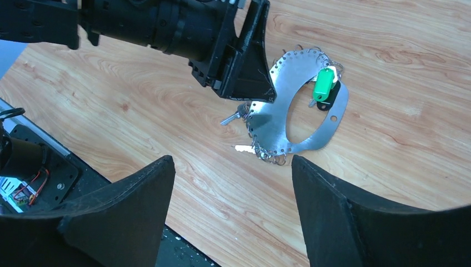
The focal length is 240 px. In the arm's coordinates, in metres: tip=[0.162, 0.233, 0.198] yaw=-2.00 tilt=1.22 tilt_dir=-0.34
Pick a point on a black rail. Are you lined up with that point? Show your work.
Black rail: pixel (180, 250)
Spot straight below the gripper: (263, 189)
Error right in the picture ≈ -0.115 m
Error up in the picture ≈ -0.079 m
Picture right, in the arm's axes = (cos(yaw), sin(yaw)) = (cos(-2.00), sin(-2.00)) = (-0.416, -0.909)
Picture up, in the arm's axes = (-sin(yaw), cos(yaw)) = (0.909, -0.416)
Move = error right × picture right + error up × picture up = -0.115 × (-0.416, -0.909) + (-0.079) × (0.909, -0.416) = (-0.024, 0.137) m
Goal = tip + move = (0.162, 0.233) + (-0.024, 0.137) = (0.138, 0.370) m
Length of the move = √((-0.024)² + 0.137²) = 0.139 m
Lined up (within 0.02 m)? 0.139 ≥ 0.02, so no
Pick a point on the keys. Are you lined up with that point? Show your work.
Keys: pixel (323, 83)
Spot straight below the gripper: (263, 189)
Error right in the picture ≈ 0.092 m
Error up in the picture ≈ 0.138 m
Picture right, in the arm's axes = (cos(yaw), sin(yaw)) = (cos(-2.00), sin(-2.00)) = (-0.416, -0.909)
Picture up, in the arm's axes = (-sin(yaw), cos(yaw)) = (0.909, -0.416)
Move = error right × picture right + error up × picture up = 0.092 × (-0.416, -0.909) + 0.138 × (0.909, -0.416) = (0.087, -0.141) m
Goal = tip + move = (0.162, 0.233) + (0.087, -0.141) = (0.249, 0.092) m
Length of the move = √(0.087² + (-0.141)²) = 0.166 m
Lined up (within 0.02 m)? 0.166 ≥ 0.02, so no
